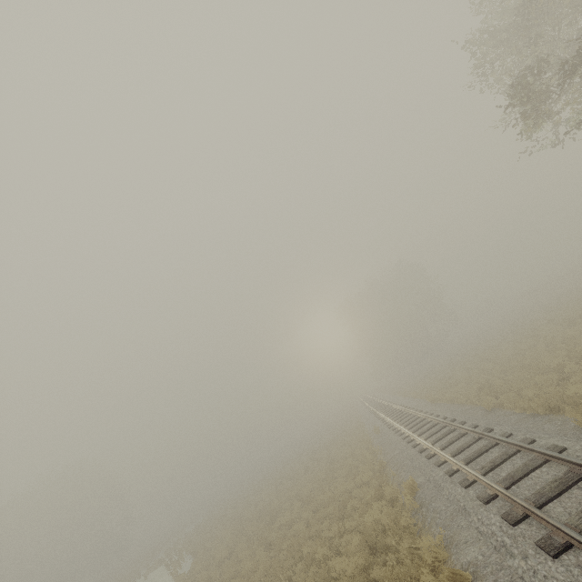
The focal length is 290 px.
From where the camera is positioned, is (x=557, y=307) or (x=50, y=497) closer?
(x=557, y=307)

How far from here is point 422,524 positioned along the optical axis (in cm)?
860

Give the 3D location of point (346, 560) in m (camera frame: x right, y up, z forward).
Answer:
(1.65, -8.06, 8.70)

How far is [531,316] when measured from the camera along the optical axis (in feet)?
99.0

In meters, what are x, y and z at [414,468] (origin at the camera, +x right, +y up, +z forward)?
(5.18, -7.47, 12.23)

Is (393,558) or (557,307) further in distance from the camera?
(557,307)

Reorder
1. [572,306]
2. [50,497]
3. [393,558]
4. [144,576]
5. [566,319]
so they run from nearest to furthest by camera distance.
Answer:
[393,558] < [566,319] < [572,306] < [144,576] < [50,497]

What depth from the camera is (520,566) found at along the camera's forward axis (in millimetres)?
5250

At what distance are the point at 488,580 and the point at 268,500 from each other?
22.7 meters

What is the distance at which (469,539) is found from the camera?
6.68 m

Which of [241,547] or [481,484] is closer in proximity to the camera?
[481,484]

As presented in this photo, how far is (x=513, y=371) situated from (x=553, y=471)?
39.5 ft

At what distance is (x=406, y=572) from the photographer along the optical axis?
276 inches

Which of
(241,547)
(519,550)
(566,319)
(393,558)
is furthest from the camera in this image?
(566,319)

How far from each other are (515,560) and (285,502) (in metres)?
18.9

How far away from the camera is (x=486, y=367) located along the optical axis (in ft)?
70.0

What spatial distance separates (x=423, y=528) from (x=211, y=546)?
21.3 m
